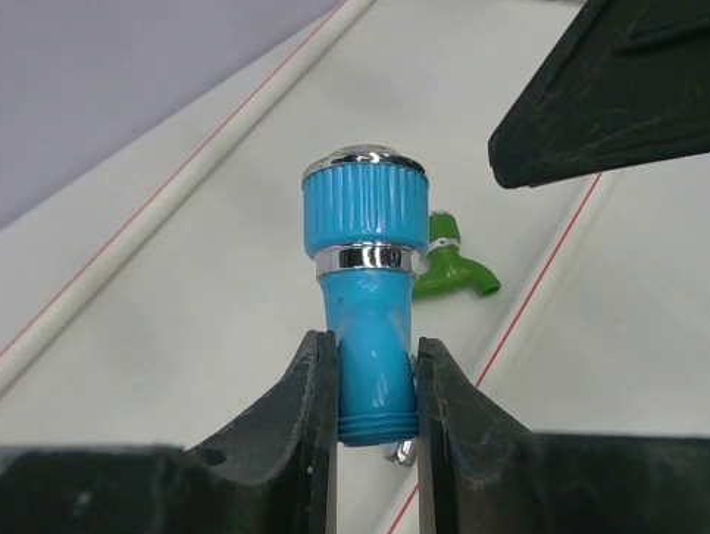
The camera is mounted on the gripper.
Question: Could you tell me how far apart the surface at (257,141) and the surface at (3,143) really are?
Answer: About 25.9 centimetres.

Question: Taking depth into account, what's the distance between the surface at (103,184) and the surface at (278,506)?
Answer: About 66.9 centimetres.

Question: I want to know how far the surface at (257,141) is from the camera.
Answer: About 64.5 centimetres.

Question: Depth order question: does the surface at (278,506) come after the surface at (631,158) going away from the camera? Yes or no?
Answer: No.

Question: Say which is more distant from the camera: the surface at (103,184) or the surface at (427,380).
Answer: The surface at (103,184).

Question: what is distance of the surface at (3,143) to the camera
Answer: About 62.1 centimetres.

Question: At what distance from the camera does the surface at (637,139) appear?
Answer: About 11.6 centimetres.

Question: So how far is the surface at (631,158) from the surface at (427,380)?
Answer: About 6.3 centimetres.

